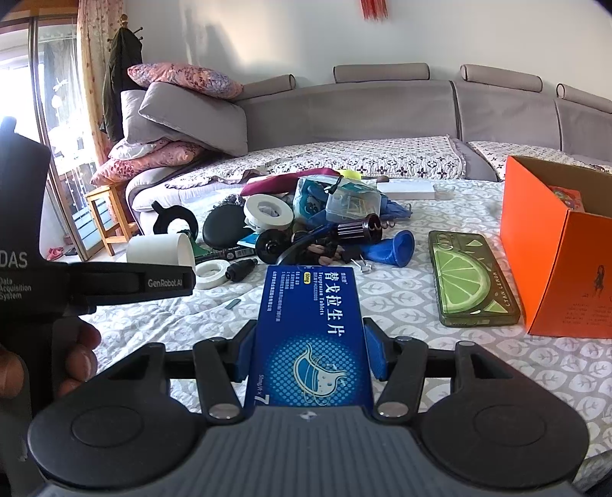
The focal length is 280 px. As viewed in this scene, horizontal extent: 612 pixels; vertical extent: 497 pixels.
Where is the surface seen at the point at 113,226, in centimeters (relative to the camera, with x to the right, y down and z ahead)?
(-107.1, -19.5, 125.5)

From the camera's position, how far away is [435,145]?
878mm

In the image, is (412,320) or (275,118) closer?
(412,320)

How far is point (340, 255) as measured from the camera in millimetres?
260

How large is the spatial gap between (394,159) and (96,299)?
787mm

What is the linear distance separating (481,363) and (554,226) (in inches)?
4.29

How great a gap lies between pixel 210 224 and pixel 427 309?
0.243m

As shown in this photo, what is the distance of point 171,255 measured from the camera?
0.560 ft

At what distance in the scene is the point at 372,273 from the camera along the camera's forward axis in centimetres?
23.5

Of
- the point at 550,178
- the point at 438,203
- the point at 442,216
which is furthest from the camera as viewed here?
the point at 438,203

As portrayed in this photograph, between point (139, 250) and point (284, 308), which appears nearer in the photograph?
point (284, 308)

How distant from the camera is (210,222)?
31.1 centimetres

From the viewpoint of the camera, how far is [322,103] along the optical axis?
118.6 cm

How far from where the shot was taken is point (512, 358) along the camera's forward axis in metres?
0.135

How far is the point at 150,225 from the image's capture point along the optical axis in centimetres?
102.7

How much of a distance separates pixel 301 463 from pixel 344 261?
218 millimetres

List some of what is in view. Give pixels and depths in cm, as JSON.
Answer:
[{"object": "blue medicine box", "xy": [310, 337], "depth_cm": 10.1}, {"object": "open orange box", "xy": [555, 249], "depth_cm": 11.7}, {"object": "lime-print phone case", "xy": [471, 279], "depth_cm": 19.7}]

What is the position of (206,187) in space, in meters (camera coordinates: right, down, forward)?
(-0.349, -0.249, 0.873)
